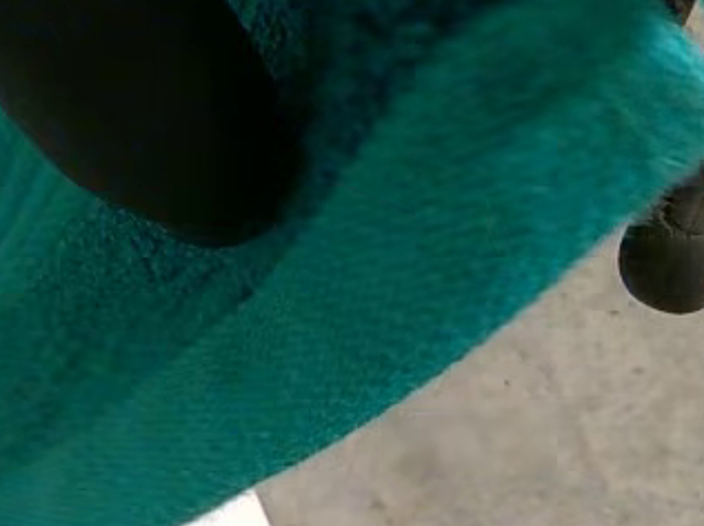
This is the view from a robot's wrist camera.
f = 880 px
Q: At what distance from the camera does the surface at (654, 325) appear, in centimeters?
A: 68.8
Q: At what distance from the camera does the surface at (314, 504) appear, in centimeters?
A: 80.3
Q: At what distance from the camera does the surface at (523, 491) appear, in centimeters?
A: 73.1
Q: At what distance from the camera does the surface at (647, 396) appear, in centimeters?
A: 69.2
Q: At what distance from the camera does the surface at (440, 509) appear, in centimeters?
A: 75.9
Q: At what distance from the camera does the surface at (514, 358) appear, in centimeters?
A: 73.1
